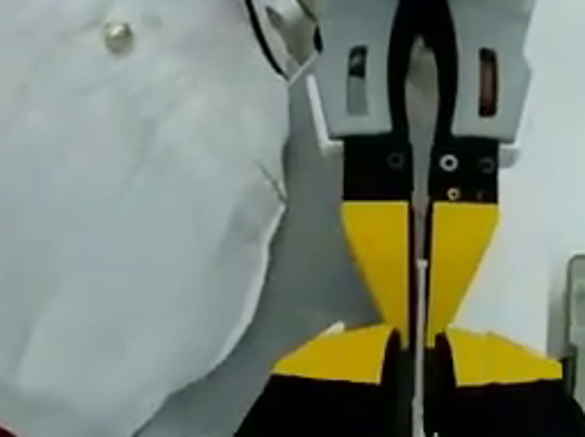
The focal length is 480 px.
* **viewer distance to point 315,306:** 30.2 centimetres
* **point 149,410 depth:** 22.2 centimetres
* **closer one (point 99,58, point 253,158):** point 99,58
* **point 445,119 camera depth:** 15.1 centimetres
